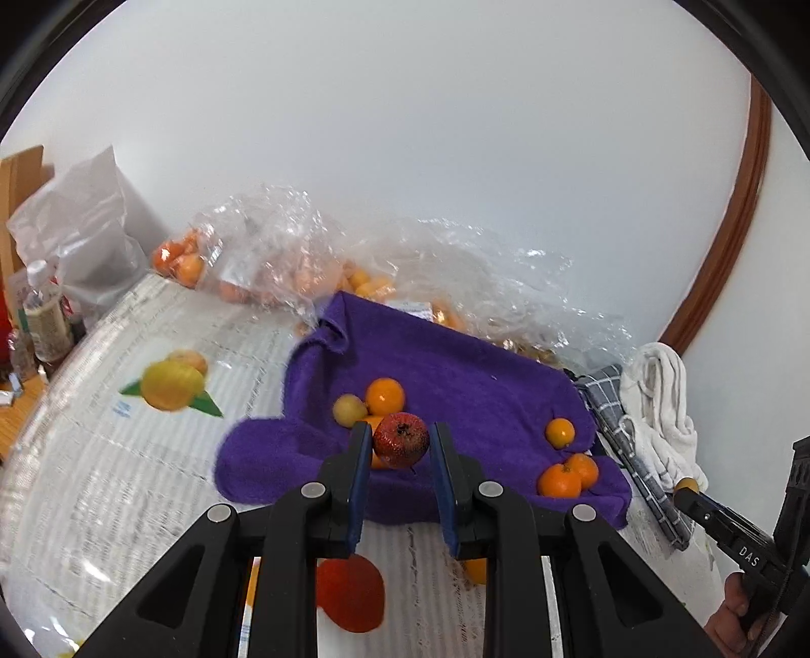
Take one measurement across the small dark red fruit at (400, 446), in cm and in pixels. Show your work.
True size ≈ 2.3 cm
Endpoints: (400, 412), (400, 467)
Apparent size = 467 - 412 = 55 px
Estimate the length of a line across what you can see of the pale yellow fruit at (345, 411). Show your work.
True size ≈ 2.4 cm
Endpoints: (335, 420), (360, 400)
Apparent size = √((360 - 335)² + (420 - 400)²) = 32 px
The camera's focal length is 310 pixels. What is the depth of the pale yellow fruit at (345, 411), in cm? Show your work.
Depth = focal length × true size / apparent size = 310 × 2.4 / 32 = 23.2 cm
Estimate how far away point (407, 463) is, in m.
0.118
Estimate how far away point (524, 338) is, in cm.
39.2
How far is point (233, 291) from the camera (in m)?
0.279
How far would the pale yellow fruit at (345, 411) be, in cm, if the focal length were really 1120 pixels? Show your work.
Depth = focal length × true size / apparent size = 1120 × 2.4 / 32 = 84.0 cm
